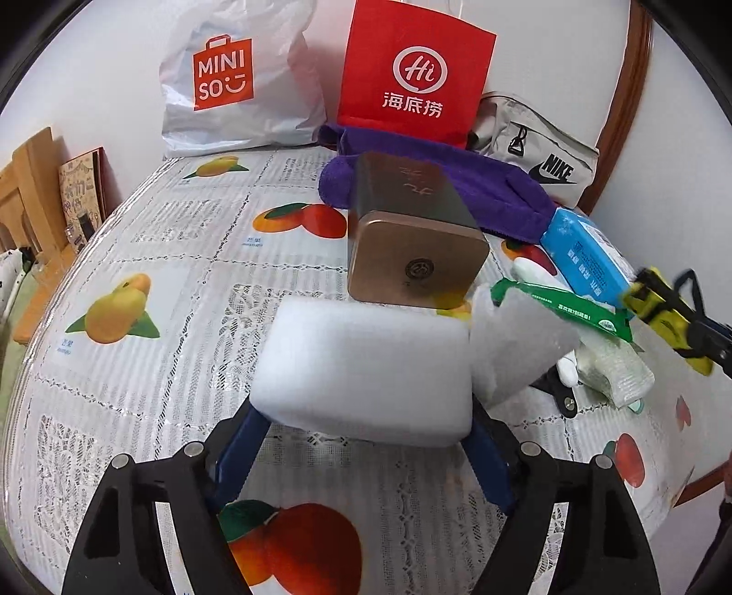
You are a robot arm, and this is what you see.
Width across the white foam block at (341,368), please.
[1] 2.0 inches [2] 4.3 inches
1
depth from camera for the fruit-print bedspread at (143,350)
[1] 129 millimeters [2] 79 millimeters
1
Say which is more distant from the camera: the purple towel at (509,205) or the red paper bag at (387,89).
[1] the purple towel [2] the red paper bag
2
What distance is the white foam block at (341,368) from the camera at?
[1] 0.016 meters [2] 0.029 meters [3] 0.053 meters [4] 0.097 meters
4
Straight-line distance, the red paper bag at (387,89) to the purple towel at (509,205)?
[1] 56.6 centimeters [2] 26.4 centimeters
2
